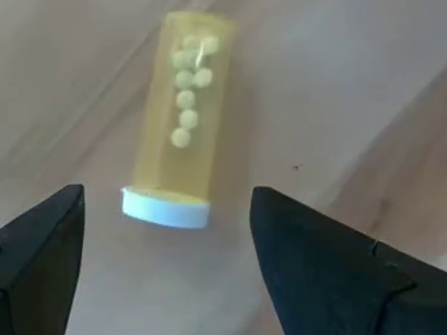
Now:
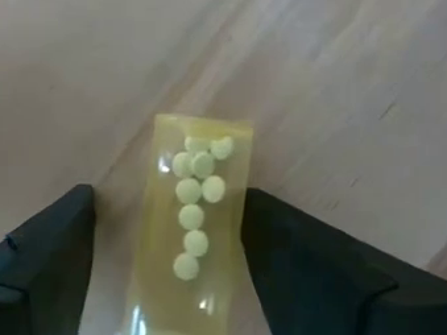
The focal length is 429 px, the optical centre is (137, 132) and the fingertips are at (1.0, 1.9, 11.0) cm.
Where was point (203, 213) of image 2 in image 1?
[195, 96]
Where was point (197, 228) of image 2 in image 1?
[190, 108]
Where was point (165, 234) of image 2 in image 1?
[166, 113]
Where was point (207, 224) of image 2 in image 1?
[198, 104]
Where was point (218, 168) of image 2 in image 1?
[207, 62]
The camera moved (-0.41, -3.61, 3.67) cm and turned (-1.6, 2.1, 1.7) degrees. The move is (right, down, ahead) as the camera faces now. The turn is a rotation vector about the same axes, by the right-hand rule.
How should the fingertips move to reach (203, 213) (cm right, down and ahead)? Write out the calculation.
Match in image 1: (195, 96)
Lens distortion: small
Without the rotation = (195, 96) rotated by (1.6, -2.1, -1.7) degrees = (178, 83)
Shift in y = 83 - 213 = -130 px
Pixels from centre = 83 - 132 = -49 px
Depth = (focal length * move down - pixels from centre * move ahead) / shift = (429 * (-3.61) - (-49) * 3.67) / (-130) = (-1548.69 - (-179.83)) / (-130) = -1368.86 / (-130) = 10.5 cm
Right of the camera = (x - centre x) * depth / focal length = (203 - 137) * 10.5 / 429 = 1.6 cm
Down from the camera = (y - centre y) * depth / focal length = (213 - 132) * 10.5 / 429 = 2.0 cm
From the fingertips = (right, down, depth) - fingertips = (1.6, 2.0, 10.5) - (1.0, 1.9, 11.0) = (0.6, 0.1, -0.5) cm
Between the fingers? yes
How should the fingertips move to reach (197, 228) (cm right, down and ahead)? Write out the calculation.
Match in image 1: (190, 108)
Lens distortion: small
Without the rotation = (190, 108) rotated by (1.6, -2.1, -1.7) degrees = (173, 95)
Shift in y = 95 - 228 = -133 px
Pixels from centre = 95 - 132 = -37 px
Depth = (focal length * move down - pixels from centre * move ahead) / shift = (429 * (-3.61) - (-37) * 3.67) / (-133) = (-1548.69 - (-135.79)) / (-133) = -1412.9 / (-133) = 10.6 cm
Right of the camera = (x - centre x) * depth / focal length = (197 - 137) * 10.6 / 429 = 1.5 cm
Down from the camera = (y - centre y) * depth / focal length = (228 - 132) * 10.6 / 429 = 2.4 cm
From the fingertips = (right, down, depth) - fingertips = (1.5, 2.4, 10.6) - (1.0, 1.9, 11.0) = (0.5, 0.5, -0.4) cm
Between the fingers? yes
